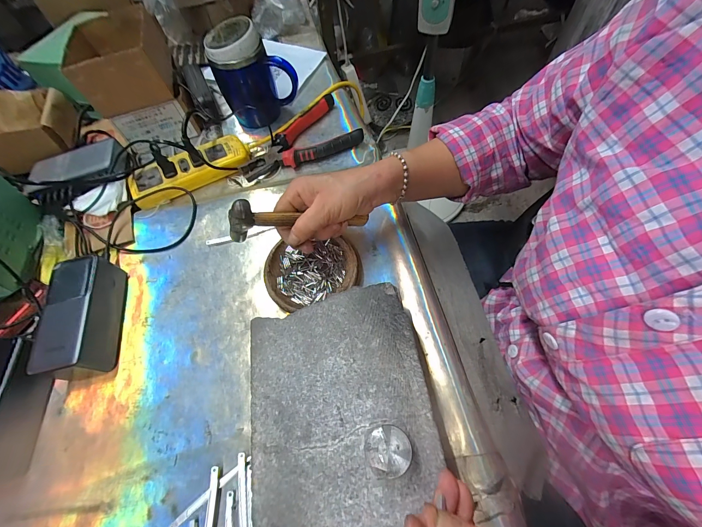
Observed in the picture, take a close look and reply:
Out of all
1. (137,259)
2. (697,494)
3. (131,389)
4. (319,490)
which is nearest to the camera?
(697,494)

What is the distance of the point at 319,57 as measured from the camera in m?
0.605

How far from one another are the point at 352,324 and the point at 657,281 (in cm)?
22.0

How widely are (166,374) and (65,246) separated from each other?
24.0 cm

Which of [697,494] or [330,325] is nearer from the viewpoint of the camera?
[697,494]

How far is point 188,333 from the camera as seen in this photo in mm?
361

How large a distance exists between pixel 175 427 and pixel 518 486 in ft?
1.107

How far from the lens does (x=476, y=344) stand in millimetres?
368

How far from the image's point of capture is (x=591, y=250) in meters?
0.221

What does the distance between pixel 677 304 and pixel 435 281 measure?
251 mm

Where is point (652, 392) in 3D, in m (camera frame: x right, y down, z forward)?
(0.183, 0.078, 0.186)

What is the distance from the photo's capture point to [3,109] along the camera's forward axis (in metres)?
0.486

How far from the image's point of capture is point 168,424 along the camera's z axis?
1.040 feet

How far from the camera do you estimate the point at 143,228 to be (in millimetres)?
430

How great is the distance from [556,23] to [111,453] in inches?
69.35

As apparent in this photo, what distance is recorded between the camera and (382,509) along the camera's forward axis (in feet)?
0.749

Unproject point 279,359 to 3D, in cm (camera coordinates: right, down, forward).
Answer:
(-6.6, 8.8, 28.4)

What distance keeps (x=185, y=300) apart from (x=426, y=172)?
0.327 m

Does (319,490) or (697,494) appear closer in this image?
(697,494)

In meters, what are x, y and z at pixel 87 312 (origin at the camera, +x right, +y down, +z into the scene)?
(-0.283, 0.053, 0.331)

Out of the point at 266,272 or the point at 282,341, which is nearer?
the point at 282,341

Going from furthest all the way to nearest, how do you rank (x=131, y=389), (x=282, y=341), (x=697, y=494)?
(x=131, y=389), (x=282, y=341), (x=697, y=494)

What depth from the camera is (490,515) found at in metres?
0.263
